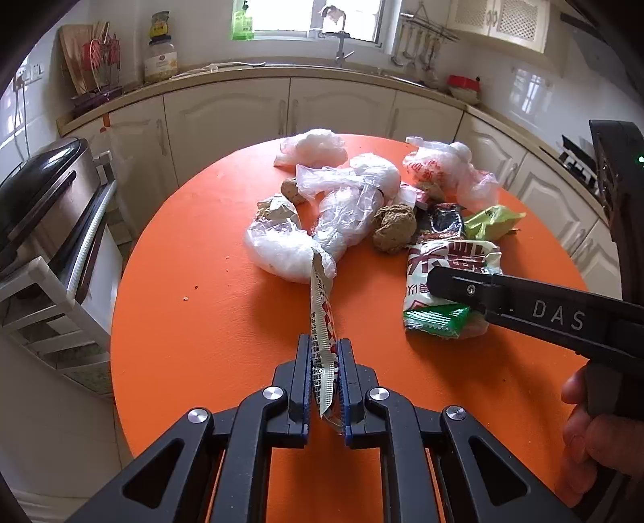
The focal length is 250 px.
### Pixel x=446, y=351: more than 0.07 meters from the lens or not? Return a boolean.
True

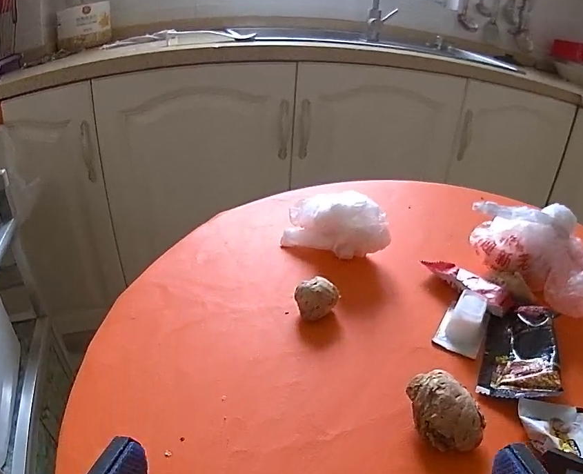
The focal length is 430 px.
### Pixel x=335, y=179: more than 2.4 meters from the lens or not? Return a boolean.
False

